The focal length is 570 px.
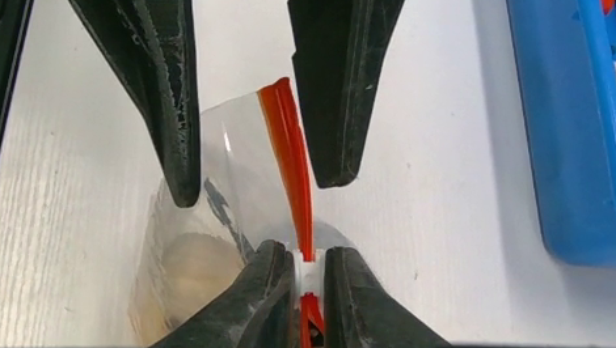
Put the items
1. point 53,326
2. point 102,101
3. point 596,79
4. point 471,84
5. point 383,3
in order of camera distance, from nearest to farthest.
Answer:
1. point 383,3
2. point 53,326
3. point 596,79
4. point 102,101
5. point 471,84

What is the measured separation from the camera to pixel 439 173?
0.47 metres

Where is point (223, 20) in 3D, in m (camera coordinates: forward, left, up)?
(0.465, 0.068, 0.125)

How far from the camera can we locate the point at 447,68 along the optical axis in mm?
505

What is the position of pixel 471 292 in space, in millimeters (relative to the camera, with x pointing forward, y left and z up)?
(433, -127, -92)

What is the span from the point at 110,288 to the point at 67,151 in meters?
0.10

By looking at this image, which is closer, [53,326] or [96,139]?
[53,326]

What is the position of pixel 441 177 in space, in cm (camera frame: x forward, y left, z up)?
(46.4, -11.0, -0.3)

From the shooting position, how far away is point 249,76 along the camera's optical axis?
0.45 meters

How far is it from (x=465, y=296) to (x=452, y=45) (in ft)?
0.75

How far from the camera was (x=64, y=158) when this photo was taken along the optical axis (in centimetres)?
39.3

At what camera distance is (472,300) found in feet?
1.41

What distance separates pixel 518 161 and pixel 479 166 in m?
0.04

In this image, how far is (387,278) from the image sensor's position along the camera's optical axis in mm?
420

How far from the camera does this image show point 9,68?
0.41 m

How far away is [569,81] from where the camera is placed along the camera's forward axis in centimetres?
43.3

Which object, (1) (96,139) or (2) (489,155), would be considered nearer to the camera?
(1) (96,139)

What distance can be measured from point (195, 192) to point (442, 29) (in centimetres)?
42.8

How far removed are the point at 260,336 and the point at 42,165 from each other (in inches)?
13.70

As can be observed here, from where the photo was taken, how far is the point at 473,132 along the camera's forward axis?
0.49m

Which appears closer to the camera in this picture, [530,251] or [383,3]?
[383,3]

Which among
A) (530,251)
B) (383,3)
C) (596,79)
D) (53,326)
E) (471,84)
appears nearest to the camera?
(383,3)

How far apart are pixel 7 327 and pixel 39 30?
215 millimetres
